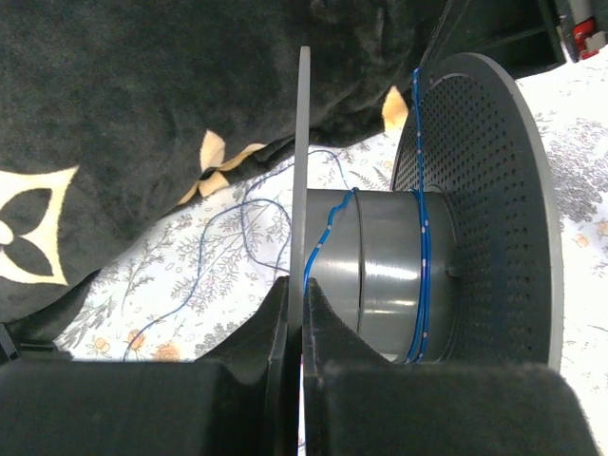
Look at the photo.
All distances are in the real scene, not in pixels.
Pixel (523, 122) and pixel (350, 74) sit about 32.5 centimeters from each other.
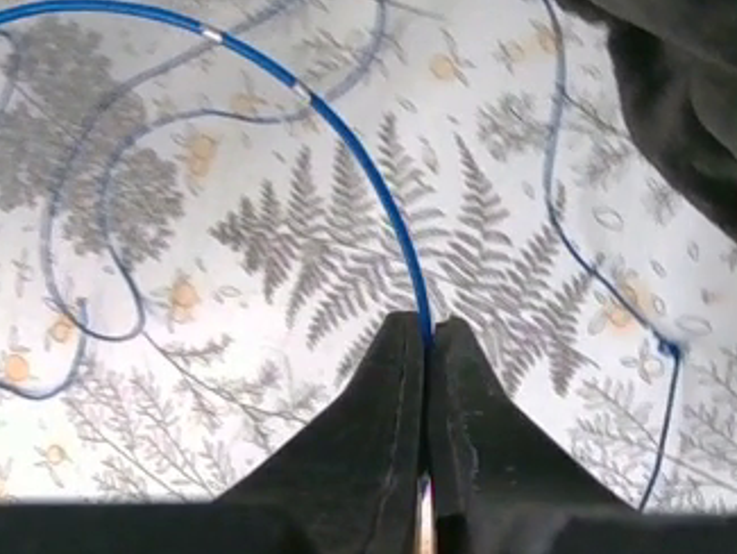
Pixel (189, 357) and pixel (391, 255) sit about 9.8 centimeters from each other.
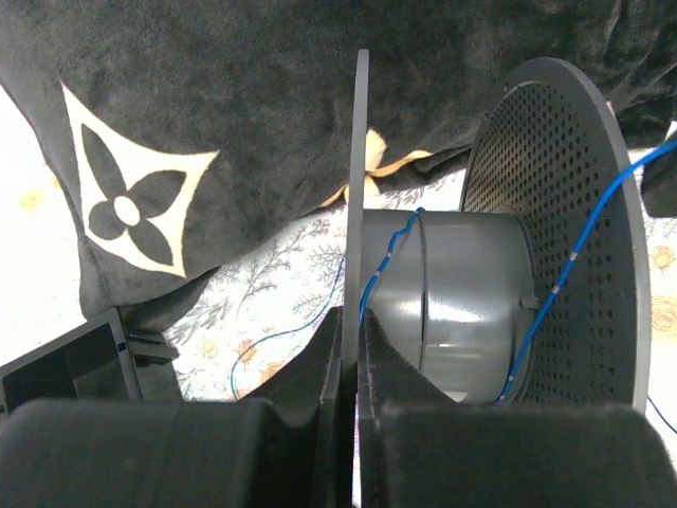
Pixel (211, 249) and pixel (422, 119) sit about 20.2 centimeters from each other.
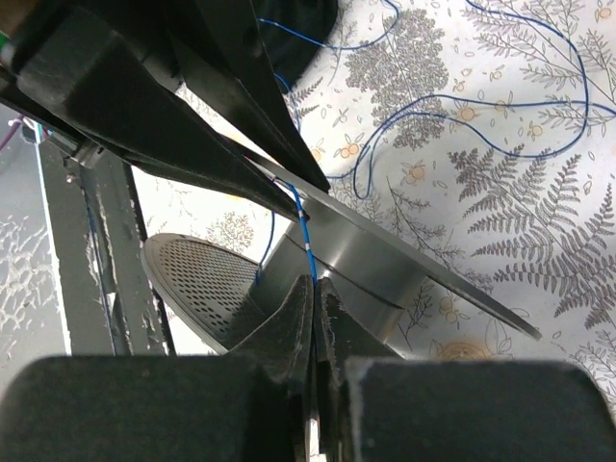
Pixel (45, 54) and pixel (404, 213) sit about 27.8 centimeters from each other.
